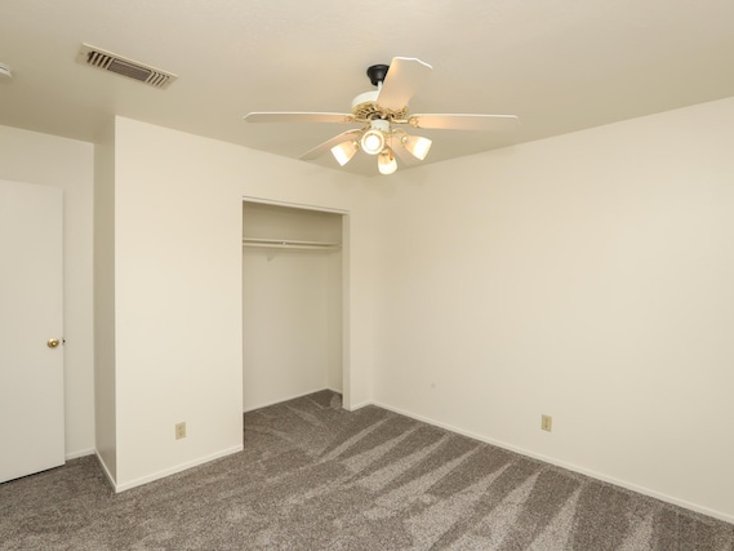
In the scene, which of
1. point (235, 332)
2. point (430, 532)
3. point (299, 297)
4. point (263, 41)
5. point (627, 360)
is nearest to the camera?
point (263, 41)

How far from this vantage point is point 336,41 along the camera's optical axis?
169cm

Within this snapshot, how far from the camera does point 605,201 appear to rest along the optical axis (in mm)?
2739

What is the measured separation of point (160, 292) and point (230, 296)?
527mm

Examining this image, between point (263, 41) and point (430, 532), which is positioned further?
point (430, 532)

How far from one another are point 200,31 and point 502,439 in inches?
135

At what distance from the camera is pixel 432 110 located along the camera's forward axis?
2414 millimetres

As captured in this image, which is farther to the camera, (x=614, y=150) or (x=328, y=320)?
(x=328, y=320)

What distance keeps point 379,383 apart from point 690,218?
2992mm

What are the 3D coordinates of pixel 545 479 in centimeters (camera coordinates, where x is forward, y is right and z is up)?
(275, 124, -143)

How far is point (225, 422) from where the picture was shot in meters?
3.07

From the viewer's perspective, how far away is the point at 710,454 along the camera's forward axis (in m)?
2.38

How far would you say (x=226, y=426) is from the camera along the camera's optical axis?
3.07 metres

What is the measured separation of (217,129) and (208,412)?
2112mm

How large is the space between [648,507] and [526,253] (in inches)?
71.0

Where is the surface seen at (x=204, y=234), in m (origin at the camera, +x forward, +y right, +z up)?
(2.93, -1.24, 0.31)

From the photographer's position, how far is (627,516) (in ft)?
7.68

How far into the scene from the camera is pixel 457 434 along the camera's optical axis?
3503 millimetres

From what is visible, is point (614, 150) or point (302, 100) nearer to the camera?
point (302, 100)

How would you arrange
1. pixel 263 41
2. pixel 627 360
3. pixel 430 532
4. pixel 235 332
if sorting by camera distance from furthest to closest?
1. pixel 235 332
2. pixel 627 360
3. pixel 430 532
4. pixel 263 41

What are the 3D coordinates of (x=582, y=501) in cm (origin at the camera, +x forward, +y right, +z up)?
(249, 136, -142)

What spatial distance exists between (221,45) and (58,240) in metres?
2.11

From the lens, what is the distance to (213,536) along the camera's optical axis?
2114 millimetres
